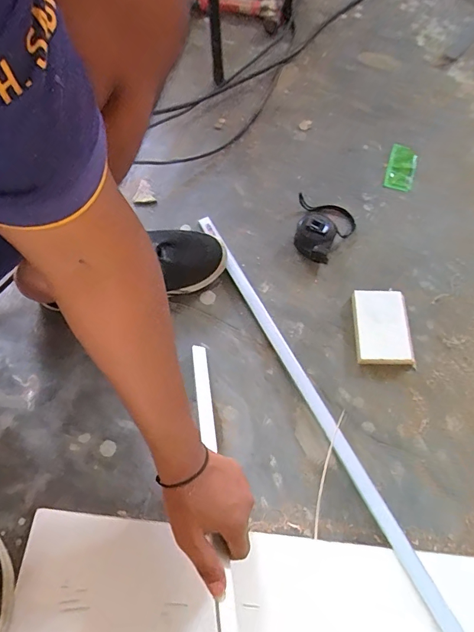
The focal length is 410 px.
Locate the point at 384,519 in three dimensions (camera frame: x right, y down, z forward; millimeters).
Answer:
(161, 222, 445)

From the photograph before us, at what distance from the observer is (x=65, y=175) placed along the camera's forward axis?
22.5 cm

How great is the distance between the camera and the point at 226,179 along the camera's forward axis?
67.0 centimetres

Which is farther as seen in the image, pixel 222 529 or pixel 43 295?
pixel 43 295

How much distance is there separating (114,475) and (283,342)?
0.268m

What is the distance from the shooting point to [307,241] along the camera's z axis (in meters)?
0.589

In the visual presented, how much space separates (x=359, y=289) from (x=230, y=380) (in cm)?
21.6

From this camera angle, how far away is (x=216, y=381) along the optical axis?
1.755ft

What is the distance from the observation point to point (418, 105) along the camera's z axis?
66.1cm

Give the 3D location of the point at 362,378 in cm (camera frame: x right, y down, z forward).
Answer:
(16.2, 8.1, 52.8)

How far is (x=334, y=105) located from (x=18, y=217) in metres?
0.641

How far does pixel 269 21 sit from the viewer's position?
2.628 ft

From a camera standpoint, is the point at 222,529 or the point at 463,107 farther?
the point at 463,107

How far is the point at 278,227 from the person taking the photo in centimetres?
62.8

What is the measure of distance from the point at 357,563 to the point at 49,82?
1.618ft

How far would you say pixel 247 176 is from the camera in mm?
671

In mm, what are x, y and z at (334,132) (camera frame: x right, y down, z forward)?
(169, -319, 710)

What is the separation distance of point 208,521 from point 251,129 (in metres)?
0.617

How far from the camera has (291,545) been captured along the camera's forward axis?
1.461 ft

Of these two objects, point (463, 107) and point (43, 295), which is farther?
point (463, 107)

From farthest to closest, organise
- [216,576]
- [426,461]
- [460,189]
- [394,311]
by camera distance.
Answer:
[460,189], [394,311], [426,461], [216,576]

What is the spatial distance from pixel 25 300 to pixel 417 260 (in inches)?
22.15

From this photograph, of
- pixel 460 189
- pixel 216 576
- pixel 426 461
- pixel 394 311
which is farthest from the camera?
pixel 460 189
